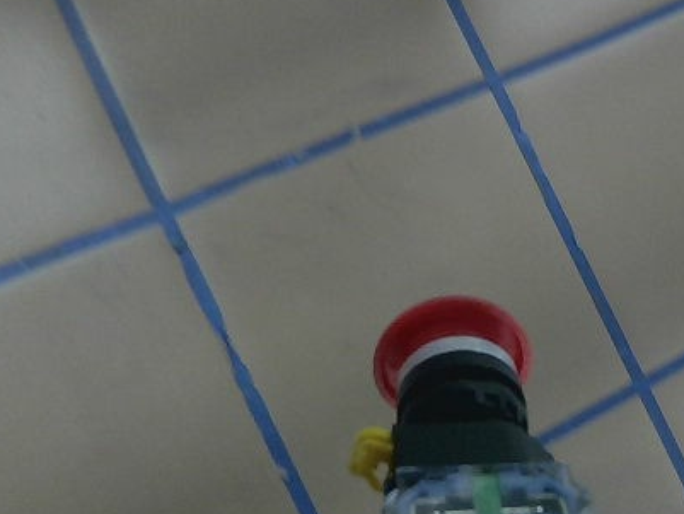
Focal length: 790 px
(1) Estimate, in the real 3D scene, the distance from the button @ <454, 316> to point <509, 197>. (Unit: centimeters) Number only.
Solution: 31.7
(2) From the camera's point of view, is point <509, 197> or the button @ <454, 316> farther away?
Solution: point <509, 197>
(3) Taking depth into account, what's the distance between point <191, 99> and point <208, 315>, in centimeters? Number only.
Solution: 13.7
